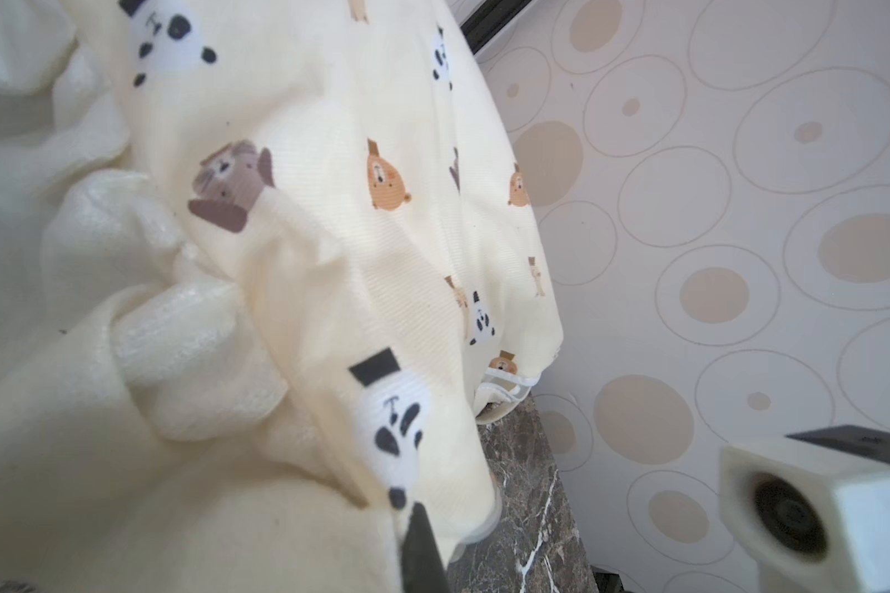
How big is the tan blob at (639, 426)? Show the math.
Real size ≈ 10.3 cm
Endpoints: (625, 457), (662, 382)
Size in the image = √((662 − 625)² + (457 − 382)²) = 84 px
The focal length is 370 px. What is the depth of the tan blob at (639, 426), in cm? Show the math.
Depth = focal length × real size ÷ size in the image = 370 × 10.3 ÷ 84 = 45.4 cm
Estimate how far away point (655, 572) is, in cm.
47.1
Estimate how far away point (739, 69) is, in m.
0.38
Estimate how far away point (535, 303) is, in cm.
33.5
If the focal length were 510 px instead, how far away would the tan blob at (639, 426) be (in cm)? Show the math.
Depth = focal length × real size ÷ size in the image = 510 × 10.3 ÷ 84 = 62.5 cm
